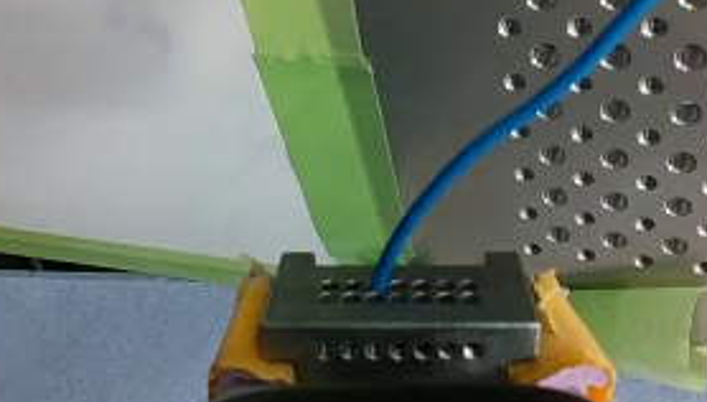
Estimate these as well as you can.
Between point (497,194) and point (52,171), the more distant from the lens is point (52,171).
From point (11,174) to point (342,161) it is 19.8 cm.
The distance between the lens and point (64,276) is 45.2 cm.
Relative to the camera, point (52,319) sits at a depth of 46.7 cm.
Of the two, point (11,174) and point (342,161), the one nearest the camera is point (342,161).
The z-distance from the camera to point (334,108) is 27.8 cm.
The real-world distance between point (334,108) and point (52,319) is approximately 27.7 cm.
Measured in 3D, the distance from point (64,276) to point (52,171) is 9.2 cm.
